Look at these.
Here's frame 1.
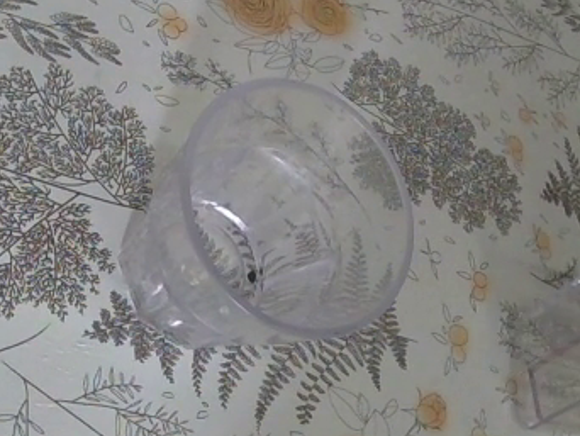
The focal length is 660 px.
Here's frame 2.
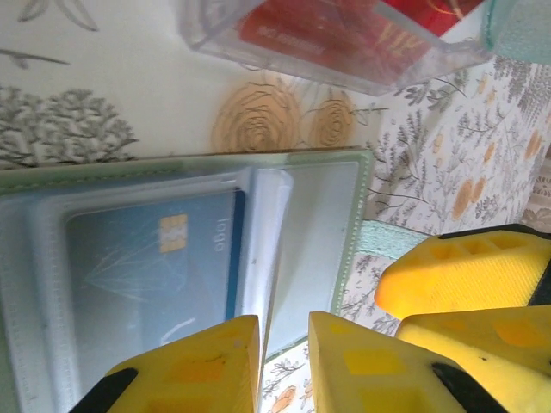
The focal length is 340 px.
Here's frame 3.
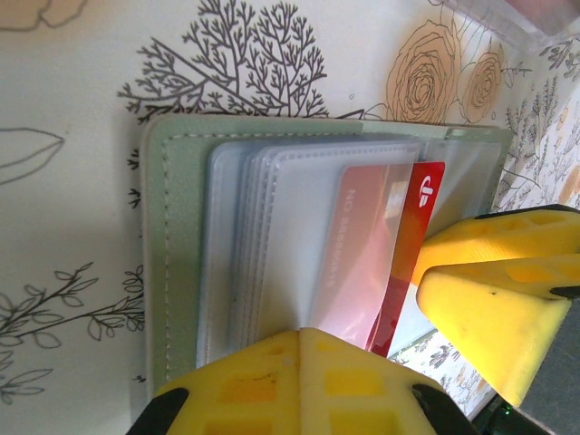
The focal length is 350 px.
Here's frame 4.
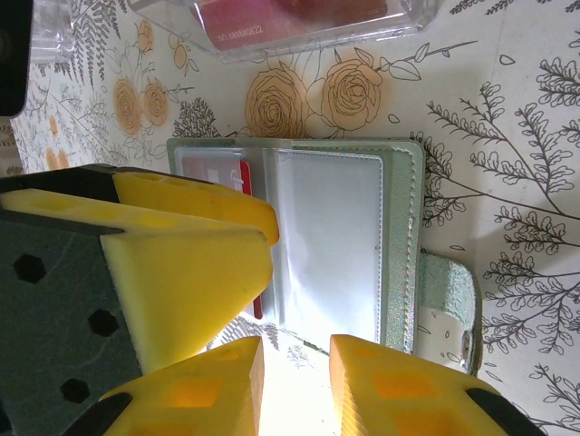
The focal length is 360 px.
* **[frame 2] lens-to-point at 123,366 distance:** 0.066 m
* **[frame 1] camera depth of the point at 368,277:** 0.228 m
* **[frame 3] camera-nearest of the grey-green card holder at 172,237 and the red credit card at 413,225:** the grey-green card holder
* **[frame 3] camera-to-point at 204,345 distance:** 0.081 m
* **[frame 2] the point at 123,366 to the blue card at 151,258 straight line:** 0.033 m
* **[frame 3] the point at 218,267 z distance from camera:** 0.075 m
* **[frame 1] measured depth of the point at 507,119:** 0.421 m
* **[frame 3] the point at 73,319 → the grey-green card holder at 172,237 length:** 0.024 m
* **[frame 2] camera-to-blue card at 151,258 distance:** 0.094 m
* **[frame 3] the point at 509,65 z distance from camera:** 0.143 m
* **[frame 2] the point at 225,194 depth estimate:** 0.106 m
